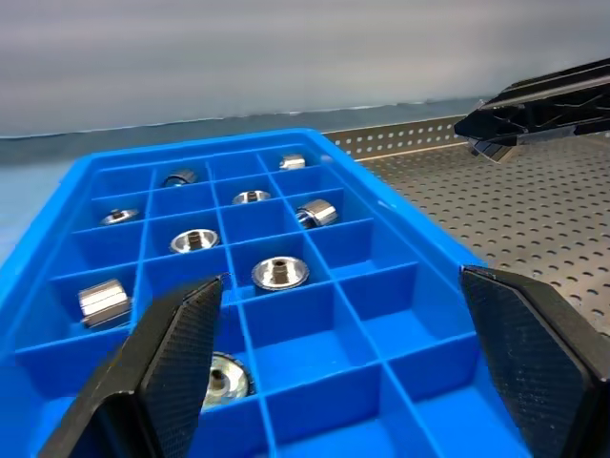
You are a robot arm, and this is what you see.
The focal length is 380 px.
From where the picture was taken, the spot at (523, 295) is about 0.08 m away.
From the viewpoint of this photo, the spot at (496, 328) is 0.09 m away.
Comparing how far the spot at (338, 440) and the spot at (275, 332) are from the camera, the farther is the spot at (275, 332).
